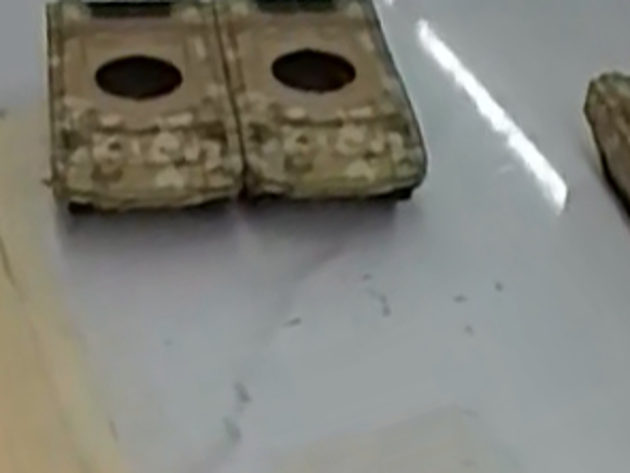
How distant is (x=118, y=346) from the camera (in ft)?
1.21

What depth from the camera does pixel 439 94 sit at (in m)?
0.46

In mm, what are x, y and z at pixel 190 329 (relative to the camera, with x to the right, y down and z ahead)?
(-31, 23, 374)

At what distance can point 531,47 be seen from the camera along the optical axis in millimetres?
935

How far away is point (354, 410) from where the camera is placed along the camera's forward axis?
0.36 m

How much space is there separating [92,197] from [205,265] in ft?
0.11

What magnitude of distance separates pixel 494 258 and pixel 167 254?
0.293 feet

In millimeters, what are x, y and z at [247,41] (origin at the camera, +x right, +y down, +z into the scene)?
(-20, -57, 446)

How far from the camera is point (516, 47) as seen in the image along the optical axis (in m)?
0.93

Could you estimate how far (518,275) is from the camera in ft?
1.34

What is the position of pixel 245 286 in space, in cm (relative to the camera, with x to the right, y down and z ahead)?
(-1.8, 1.3, 39.0)

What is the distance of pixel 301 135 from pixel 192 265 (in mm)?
48

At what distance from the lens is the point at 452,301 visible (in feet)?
1.30

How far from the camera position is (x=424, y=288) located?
398mm

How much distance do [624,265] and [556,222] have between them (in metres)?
0.03

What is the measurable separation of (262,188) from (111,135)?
0.04 metres

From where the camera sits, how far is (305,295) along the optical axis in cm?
39.2

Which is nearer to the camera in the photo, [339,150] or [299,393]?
[299,393]

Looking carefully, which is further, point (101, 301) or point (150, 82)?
point (150, 82)

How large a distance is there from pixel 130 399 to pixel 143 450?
0.02 meters

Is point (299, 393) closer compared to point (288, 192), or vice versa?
point (299, 393)
